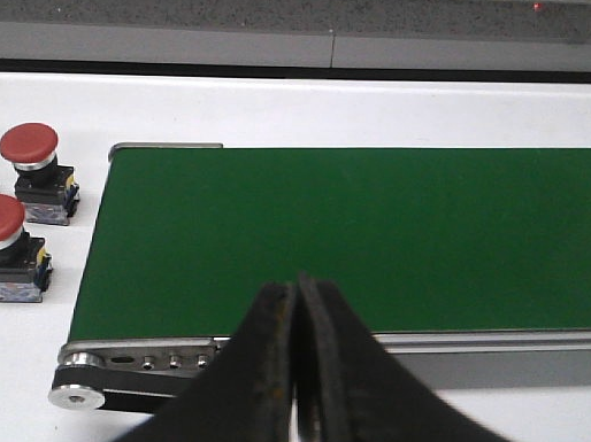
| lens-to-point (x=344, y=363) distance | 82 millimeters |
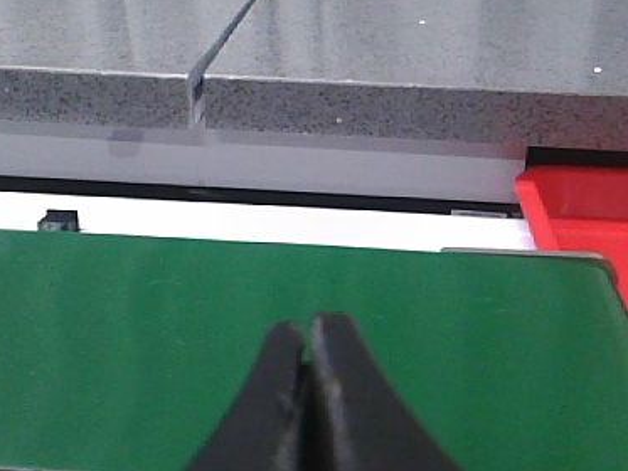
| lens-to-point (x=88, y=323) distance | 336 millimeters |
